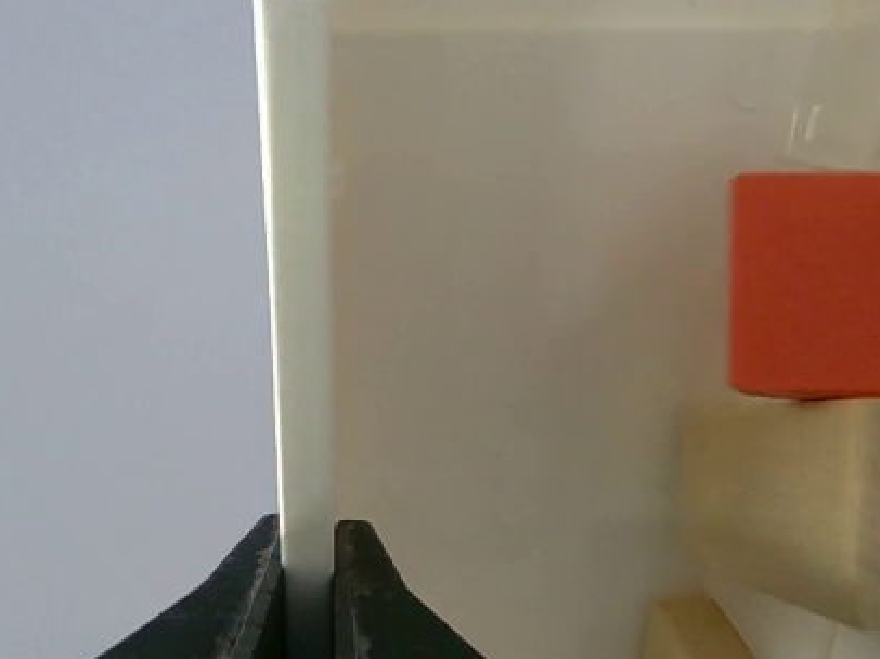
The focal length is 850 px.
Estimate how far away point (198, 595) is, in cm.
10.4
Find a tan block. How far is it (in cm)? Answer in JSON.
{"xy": [826, 508], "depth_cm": 16.1}
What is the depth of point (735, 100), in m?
0.17
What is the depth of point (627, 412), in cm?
18.6
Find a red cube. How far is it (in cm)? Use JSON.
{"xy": [831, 282], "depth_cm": 16.0}
